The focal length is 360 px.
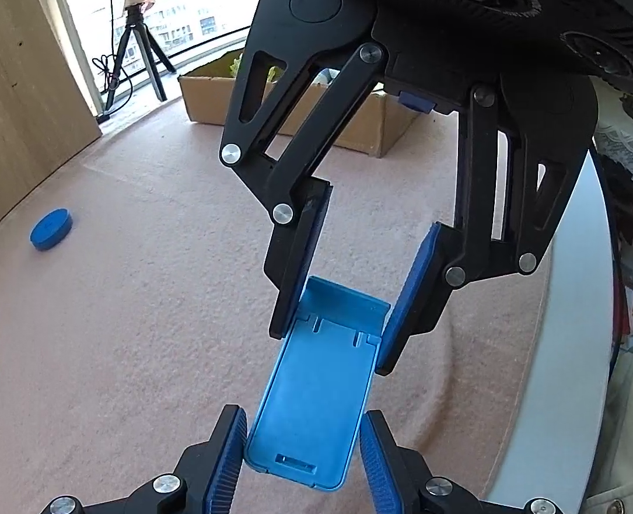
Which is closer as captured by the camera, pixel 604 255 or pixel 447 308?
pixel 447 308

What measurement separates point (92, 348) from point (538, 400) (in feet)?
0.94

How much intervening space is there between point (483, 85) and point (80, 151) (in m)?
0.53

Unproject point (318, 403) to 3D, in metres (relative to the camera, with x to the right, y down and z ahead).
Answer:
(0.001, 0.051, 0.120)

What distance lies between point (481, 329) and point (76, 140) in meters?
0.55

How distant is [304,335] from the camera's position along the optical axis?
13.6cm

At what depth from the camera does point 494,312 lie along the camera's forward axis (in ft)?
0.69

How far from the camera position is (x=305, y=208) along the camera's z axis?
0.12 metres

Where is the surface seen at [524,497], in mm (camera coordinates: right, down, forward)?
(110, 116, 130)

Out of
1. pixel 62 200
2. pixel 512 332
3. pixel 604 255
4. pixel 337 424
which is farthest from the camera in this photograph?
pixel 62 200

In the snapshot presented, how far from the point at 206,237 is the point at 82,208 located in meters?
0.17

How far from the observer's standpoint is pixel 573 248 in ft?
0.82

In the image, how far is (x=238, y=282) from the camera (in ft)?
0.77

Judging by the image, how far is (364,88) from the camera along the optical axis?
0.10 meters

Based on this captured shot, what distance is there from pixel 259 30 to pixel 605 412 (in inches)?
10.66

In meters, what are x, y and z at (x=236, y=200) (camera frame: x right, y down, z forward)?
(-0.066, -0.049, 0.296)

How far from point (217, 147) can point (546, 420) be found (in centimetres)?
37.5

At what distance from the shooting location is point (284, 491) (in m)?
0.14

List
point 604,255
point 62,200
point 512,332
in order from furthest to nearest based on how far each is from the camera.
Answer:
point 62,200 → point 604,255 → point 512,332

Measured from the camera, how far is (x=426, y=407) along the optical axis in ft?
0.56

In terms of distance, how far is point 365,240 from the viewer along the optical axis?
10.05 inches

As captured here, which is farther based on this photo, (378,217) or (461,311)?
(378,217)

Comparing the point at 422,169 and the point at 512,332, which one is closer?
the point at 512,332
